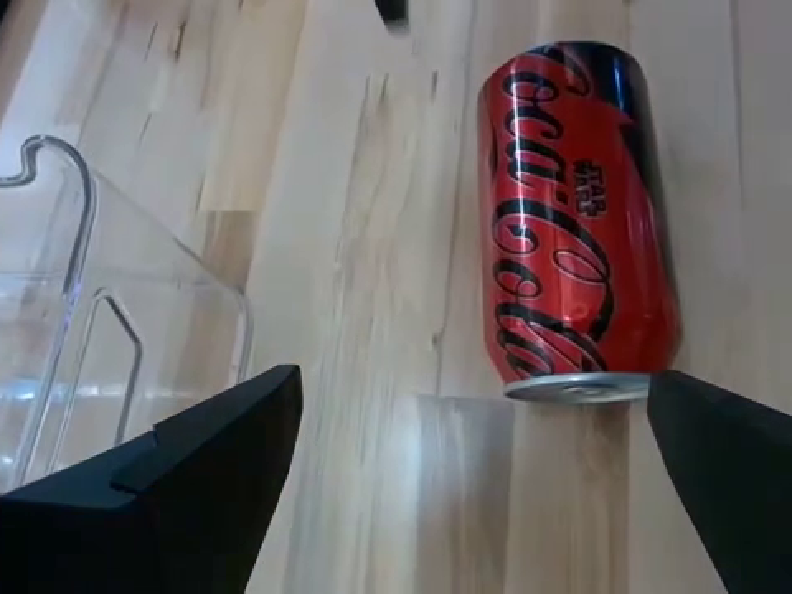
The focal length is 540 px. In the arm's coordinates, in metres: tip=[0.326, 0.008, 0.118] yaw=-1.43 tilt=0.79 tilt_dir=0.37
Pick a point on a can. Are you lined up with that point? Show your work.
Can: at (576, 223)
Going straight down, the gripper lands at: (522, 462)
Offset right in the picture ~ 0.027 m
Offset up in the picture ~ 0.061 m
Picture right, in the arm's axes = (cos(yaw), sin(yaw)) = (cos(-1.43), sin(-1.43)) = (0.140, -0.990)
Picture up, in the arm's axes = (-sin(yaw), cos(yaw)) = (0.990, 0.140)
Move = offset right * picture right + offset up * picture up = 0.027 * (0.140, -0.990) + 0.061 * (0.990, 0.140) = (0.064, -0.018) m
Target = tip + move = (0.326, 0.008) + (0.064, -0.018) = (0.390, -0.010) m
Length of the move = sqrt(0.064**2 + (-0.018)**2) = 0.066 m
Lined up (within 0.02 m)? 0.066 >= 0.02, so no
